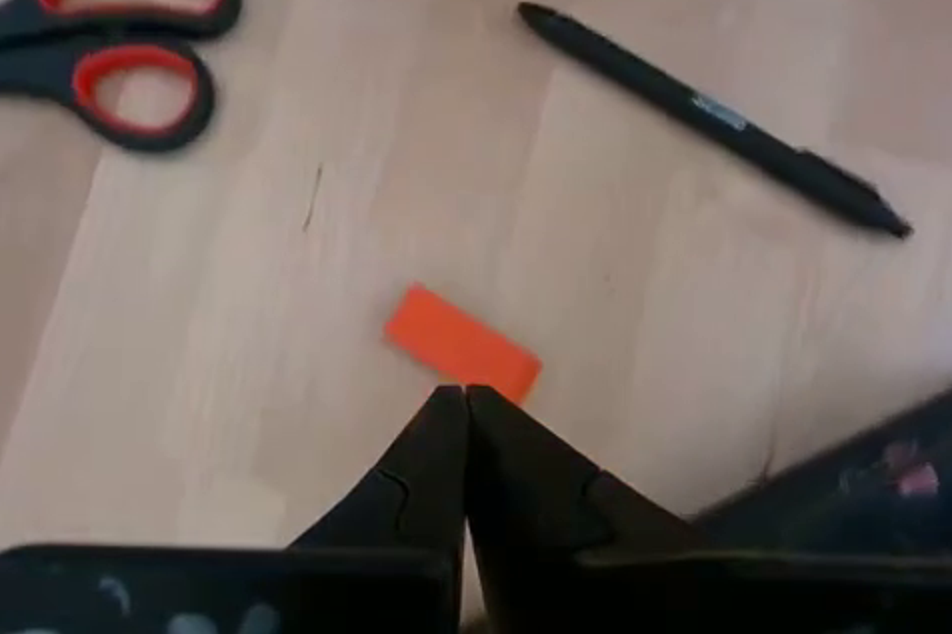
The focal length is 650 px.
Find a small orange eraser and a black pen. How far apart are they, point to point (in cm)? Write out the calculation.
Small orange eraser: pixel (463, 345), depth ≈ 20.4 cm
Black pen: pixel (721, 119), depth ≈ 20.9 cm
Gap across the image ≈ 11.2 cm
Depth gap = 20.9 - 20.4 = 0.5 cm
Straight-line distance = √(gap across the image² + depth gap²) = √(11.2² + 0.5²) = 11.2 cm
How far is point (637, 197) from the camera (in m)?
0.216
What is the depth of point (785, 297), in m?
0.212
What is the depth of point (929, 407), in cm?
20.2
